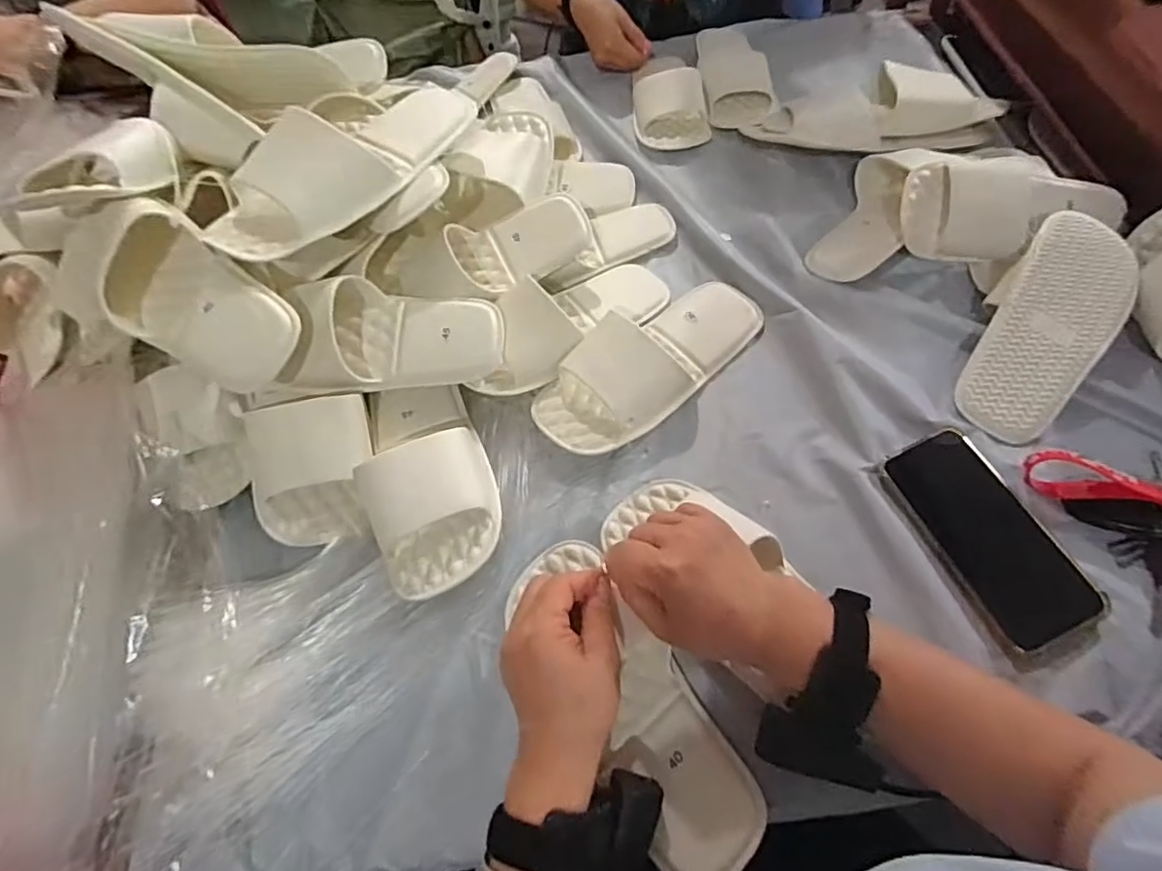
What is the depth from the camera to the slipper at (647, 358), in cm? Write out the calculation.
Edge pixels: (553, 442), (731, 286)
Real size across the view ≈ 22.1 cm
Size in pixels = sqrt((731 - 553)^2 + (442 - 286)^2) = 237 px
Focal length ≈ 610 px
Distance from the camera = focal length * real size / size in pixels = 610 * 22.1 / 237 = 56.9 cm
